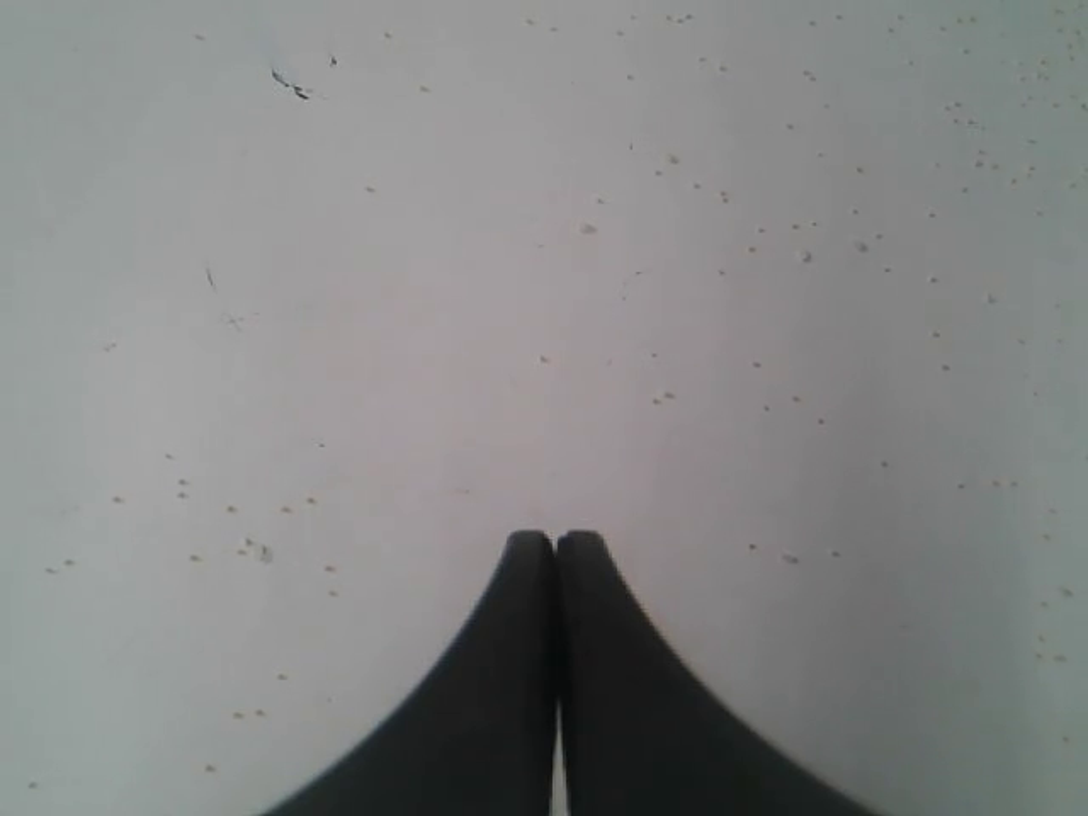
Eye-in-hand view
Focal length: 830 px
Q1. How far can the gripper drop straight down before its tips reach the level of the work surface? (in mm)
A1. 137

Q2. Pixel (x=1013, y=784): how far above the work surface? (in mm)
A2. 0

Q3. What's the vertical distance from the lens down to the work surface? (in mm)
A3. 259

